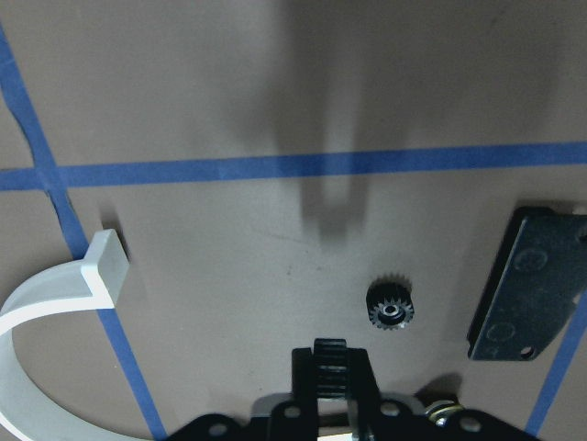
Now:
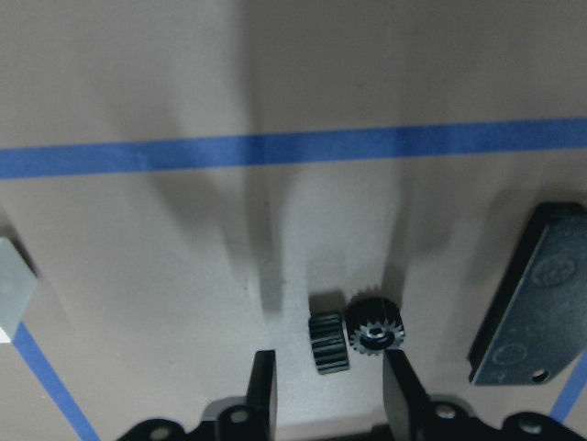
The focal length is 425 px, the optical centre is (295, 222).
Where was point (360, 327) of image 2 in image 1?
[379, 304]
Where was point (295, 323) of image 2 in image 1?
[327, 304]
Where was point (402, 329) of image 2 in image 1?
[412, 308]
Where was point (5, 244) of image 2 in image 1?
[112, 234]
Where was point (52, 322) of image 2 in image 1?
[134, 300]
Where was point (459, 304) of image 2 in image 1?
[458, 290]
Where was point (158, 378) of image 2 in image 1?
[212, 351]
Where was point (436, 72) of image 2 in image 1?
[436, 110]
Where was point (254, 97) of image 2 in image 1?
[306, 128]
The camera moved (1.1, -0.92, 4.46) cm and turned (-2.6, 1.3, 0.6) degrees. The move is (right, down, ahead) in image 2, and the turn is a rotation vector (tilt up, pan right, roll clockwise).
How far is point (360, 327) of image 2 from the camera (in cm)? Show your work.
Match in image 1: (379, 304)
Lens distortion: small
With the camera's turn undone = (379, 304) rotated by (2.6, -1.3, -0.6) degrees = (369, 283)
Disparity in y = 283 - 327 = -44 px
Pixels from centre = 283 - 222 = 61 px
Depth = (focal length * move down - pixels from centre * move ahead) / disparity = (425 * (-0.92) - 61 * 4.46) / (-44) = (-391 - 272.06) / (-44) = -663.06 / (-44) = 15.1 cm
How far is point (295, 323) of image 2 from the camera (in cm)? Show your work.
Match in image 1: (327, 304)
Lens distortion: small
With the camera's turn undone = (327, 304) rotated by (2.6, -1.3, -0.6) degrees = (318, 284)
Disparity in y = 284 - 323 = -39 px
Pixels from centre = 284 - 222 = 62 px
Depth = (focal length * move down - pixels from centre * move ahead) / disparity = (425 * (-0.92) - 62 * 4.46) / (-39) = (-391 - 276.52) / (-39) = -667.52 / (-39) = 17.1 cm
